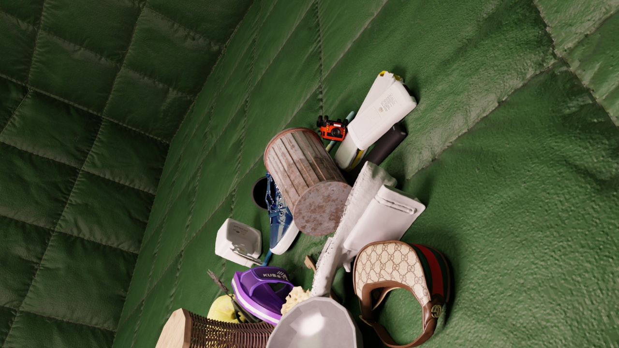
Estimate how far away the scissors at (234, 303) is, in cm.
99.2
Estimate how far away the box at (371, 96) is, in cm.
86.8
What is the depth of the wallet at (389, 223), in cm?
66.2
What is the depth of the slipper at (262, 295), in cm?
91.5
